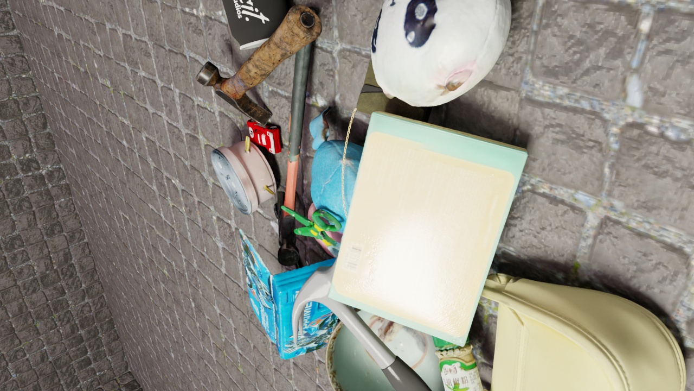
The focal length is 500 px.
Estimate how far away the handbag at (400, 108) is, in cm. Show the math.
Opposite edges: (429, 108), (345, 214)
Real span across the view ≈ 13.8 cm
Span in pixels = √((429 - 345)² + (214 - 108)²) = 135 px
Distance = focal length · real span / span in pixels = 500 · 13.8 / 135 = 51.1 cm
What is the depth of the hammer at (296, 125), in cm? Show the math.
Opposite edges: (299, 50), (286, 266)
Real span across the view ≈ 29.0 cm
Span in pixels = √((299 - 286)² + (266 - 50)²) = 216 px
Distance = focal length · real span / span in pixels = 500 · 29.0 / 216 = 67.1 cm
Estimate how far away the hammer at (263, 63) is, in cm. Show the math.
Opposite edges: (305, 5), (241, 112)
Real span across the view ≈ 15.0 cm
Span in pixels = √((305 - 241)² + (112 - 5)²) = 125 px
Distance = focal length · real span / span in pixels = 500 · 15.0 / 125 = 60.0 cm
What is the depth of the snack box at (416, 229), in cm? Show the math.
Opposite edges: (451, 129), (387, 319)
Real span across the view ≈ 19.1 cm
Span in pixels = √((451 - 387)² + (319 - 129)²) = 200 px
Distance = focal length · real span / span in pixels = 500 · 19.1 / 200 = 47.8 cm
